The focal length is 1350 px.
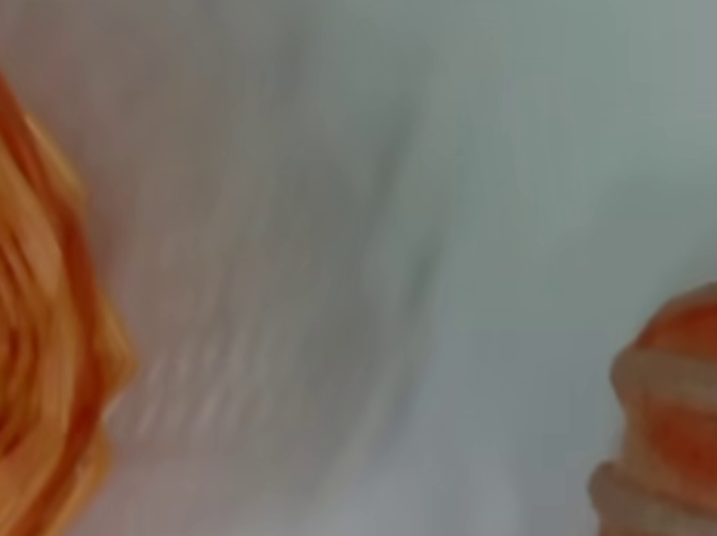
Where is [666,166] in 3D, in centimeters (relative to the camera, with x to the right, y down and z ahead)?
(5.2, -1.7, 22.4)

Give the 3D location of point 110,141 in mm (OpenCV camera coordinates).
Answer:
(-46, -24, 255)

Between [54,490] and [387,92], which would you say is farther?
[387,92]

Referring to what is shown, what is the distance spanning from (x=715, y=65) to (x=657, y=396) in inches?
2.37

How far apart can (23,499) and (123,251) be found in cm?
4.7

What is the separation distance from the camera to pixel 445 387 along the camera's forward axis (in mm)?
233

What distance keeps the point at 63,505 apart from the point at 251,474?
0.042 m

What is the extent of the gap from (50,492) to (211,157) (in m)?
0.070

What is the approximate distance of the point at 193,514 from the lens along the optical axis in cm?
24.4

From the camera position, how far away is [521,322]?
0.230 meters

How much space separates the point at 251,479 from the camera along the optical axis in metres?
0.241

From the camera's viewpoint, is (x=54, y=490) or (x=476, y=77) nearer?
(x=54, y=490)

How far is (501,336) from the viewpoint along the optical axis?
0.230 meters

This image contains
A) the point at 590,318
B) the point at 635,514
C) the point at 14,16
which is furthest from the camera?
the point at 14,16

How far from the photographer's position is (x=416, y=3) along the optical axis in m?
0.240

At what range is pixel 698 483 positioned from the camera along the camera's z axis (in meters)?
0.193

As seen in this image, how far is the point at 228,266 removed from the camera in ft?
0.807

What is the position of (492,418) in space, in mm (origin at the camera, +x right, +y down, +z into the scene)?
(23, 26, 230)

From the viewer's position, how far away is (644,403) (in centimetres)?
20.3

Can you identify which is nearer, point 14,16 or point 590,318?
point 590,318

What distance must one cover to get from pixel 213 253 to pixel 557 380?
6.6 cm

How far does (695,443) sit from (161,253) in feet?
0.343

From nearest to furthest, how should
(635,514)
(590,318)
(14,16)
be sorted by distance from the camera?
1. (635,514)
2. (590,318)
3. (14,16)
